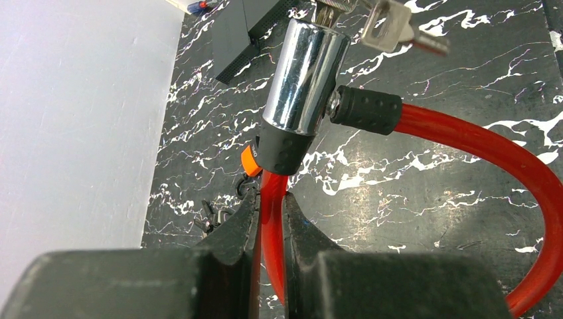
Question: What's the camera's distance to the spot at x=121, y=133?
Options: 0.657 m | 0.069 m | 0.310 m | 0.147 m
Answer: 0.657 m

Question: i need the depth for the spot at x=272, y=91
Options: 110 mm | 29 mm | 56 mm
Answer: 110 mm

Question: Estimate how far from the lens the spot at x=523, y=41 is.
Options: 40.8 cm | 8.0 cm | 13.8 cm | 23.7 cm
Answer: 23.7 cm

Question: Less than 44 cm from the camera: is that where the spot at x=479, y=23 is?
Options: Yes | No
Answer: Yes

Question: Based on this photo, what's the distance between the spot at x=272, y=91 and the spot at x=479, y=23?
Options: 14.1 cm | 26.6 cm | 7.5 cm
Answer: 26.6 cm

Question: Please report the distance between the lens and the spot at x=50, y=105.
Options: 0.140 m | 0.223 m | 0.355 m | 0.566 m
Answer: 0.566 m

